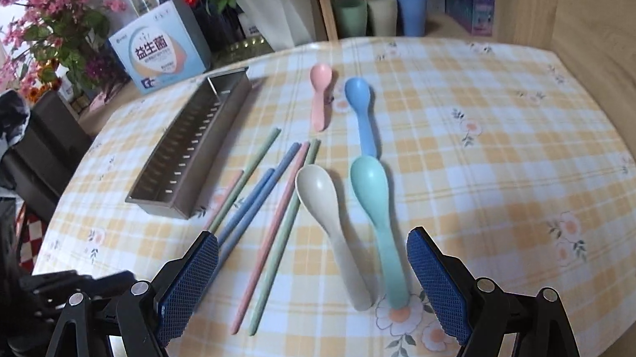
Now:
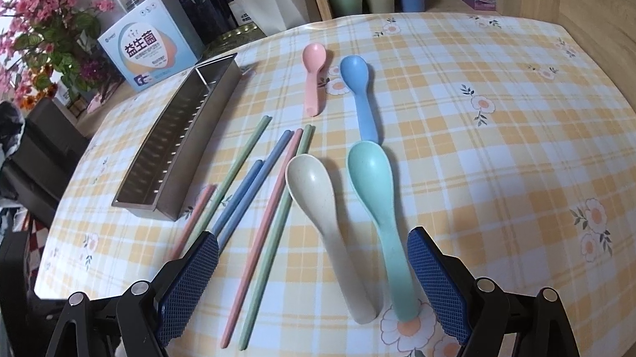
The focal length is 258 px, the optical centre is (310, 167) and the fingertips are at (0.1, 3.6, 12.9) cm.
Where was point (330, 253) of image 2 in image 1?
[334, 249]
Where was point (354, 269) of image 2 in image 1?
[354, 264]
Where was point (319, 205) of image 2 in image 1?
[325, 209]
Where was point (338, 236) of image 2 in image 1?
[341, 235]
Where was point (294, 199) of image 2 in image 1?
[302, 203]
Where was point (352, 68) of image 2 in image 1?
[355, 89]
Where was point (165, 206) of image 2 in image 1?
[180, 205]
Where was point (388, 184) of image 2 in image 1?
[384, 194]
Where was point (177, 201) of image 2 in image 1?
[190, 201]
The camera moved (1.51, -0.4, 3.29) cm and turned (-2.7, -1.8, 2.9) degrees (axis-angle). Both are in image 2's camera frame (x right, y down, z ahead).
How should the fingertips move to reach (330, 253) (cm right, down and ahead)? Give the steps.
Same point in image 1: (334, 249)
Lens distortion: small
With the camera's turn undone = (334, 249) rotated by (2.7, 1.8, -2.9) degrees = (346, 235)
Shift in y = 235 − 253 = -18 px
Pixels from centre = 235 − 167 = 68 px
Depth = (focal length × move down − pixels from centre × move ahead) / shift = (258 × (-0.4) − 68 × 3.29) / (-18) = (-103.2 − 223.72) / (-18) = -326.92 / (-18) = 18.2 cm
Right of the camera ≈ 1.5 cm
Down from the camera ≈ 6.3 cm
From the fingertips = (right, down, depth) − fingertips = (1.5, 6.3, 18.2) − (0.1, 3.6, 12.9) = (1.4, 2.7, 5.3) cm
If I closed now, would that point be between the fingertips? no
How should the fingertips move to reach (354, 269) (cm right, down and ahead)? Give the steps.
Same point in image 1: (354, 264)
Lens distortion: small
With the camera's turn undone = (354, 264) rotated by (2.7, 1.8, -2.9) degrees = (366, 248)
Shift in y = 248 − 269 = -21 px
Pixels from centre = 248 − 167 = 81 px
Depth = (focal length × move down − pixels from centre × move ahead) / shift = (258 × (-0.4) − 81 × 3.29) / (-21) = (-103.2 − 266.49) / (-21) = -369.69 / (-21) = 17.6 cm
Right of the camera ≈ 3.2 cm
Down from the camera ≈ 7.5 cm
From the fingertips = (right, down, depth) − fingertips = (3.2, 7.5, 17.6) − (0.1, 3.6, 12.9) = (3.1, 3.9, 4.7) cm
If I closed now, would that point be between the fingertips? no
